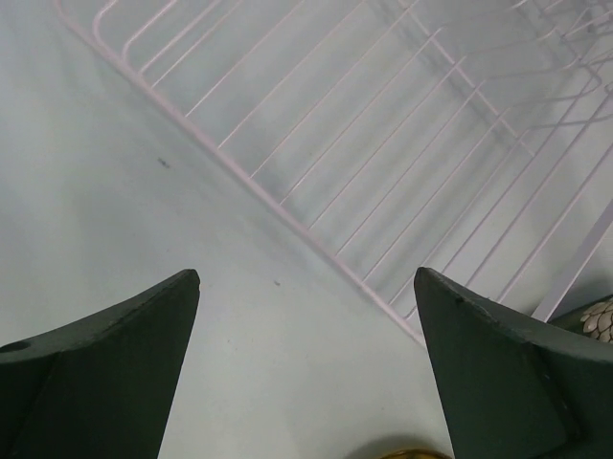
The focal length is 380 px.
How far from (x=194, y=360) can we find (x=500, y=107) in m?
0.34

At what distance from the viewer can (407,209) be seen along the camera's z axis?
0.32 metres

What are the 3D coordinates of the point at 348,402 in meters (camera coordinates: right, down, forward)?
(0.034, 0.146, 0.306)

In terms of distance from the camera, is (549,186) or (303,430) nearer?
(303,430)

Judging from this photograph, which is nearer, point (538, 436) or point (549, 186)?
point (538, 436)

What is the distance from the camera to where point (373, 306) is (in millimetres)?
312

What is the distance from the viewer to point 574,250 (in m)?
0.37

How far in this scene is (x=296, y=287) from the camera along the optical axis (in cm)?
29.6

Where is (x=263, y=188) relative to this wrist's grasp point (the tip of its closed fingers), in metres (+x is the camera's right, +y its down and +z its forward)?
(-0.032, -0.046, 0.142)

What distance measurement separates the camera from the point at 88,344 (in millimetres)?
77

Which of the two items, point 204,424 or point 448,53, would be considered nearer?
point 204,424

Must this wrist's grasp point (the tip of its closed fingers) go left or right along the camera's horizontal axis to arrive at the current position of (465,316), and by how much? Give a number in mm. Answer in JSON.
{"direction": "right", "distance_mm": 45}

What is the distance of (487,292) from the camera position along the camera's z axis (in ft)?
1.12

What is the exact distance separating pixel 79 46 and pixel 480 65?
32.8 centimetres

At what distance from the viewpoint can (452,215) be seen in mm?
332

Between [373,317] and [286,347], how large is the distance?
7.6cm

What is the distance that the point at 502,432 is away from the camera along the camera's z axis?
0.08 metres

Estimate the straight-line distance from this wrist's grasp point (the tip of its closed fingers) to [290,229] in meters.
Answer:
0.15

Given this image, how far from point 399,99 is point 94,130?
24.0 centimetres

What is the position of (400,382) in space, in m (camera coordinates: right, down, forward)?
(0.080, 0.135, 0.318)

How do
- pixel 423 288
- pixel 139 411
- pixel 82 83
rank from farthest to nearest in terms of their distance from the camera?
pixel 82 83 → pixel 423 288 → pixel 139 411

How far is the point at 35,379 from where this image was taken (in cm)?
6.2

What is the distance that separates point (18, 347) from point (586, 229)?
450 mm

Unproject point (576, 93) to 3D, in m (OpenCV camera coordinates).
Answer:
(0.268, -0.131, 0.369)

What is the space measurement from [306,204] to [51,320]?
198mm

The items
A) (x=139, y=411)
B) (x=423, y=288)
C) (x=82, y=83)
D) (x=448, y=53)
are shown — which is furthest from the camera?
(x=448, y=53)

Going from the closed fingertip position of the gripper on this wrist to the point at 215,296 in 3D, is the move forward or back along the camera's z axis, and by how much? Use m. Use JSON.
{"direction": "forward", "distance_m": 0.131}
